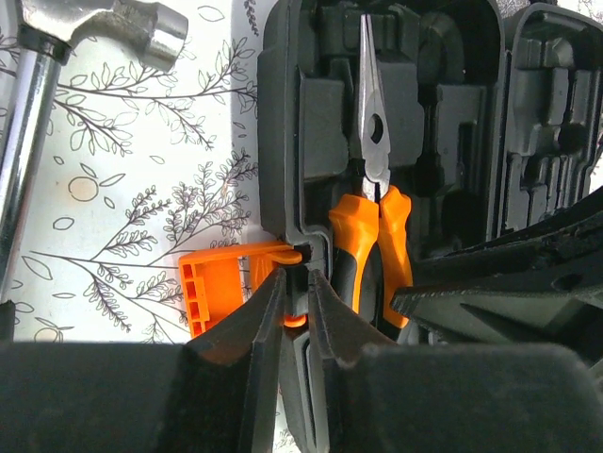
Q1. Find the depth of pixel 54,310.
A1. Roughly 12.9 centimetres.

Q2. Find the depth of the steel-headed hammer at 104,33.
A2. Roughly 11.5 centimetres.

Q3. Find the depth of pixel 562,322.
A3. Roughly 14.3 centimetres.

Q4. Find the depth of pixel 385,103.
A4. Roughly 16.3 centimetres.

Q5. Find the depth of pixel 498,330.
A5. Roughly 16.0 centimetres.

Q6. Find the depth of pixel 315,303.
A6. Roughly 10.6 centimetres.

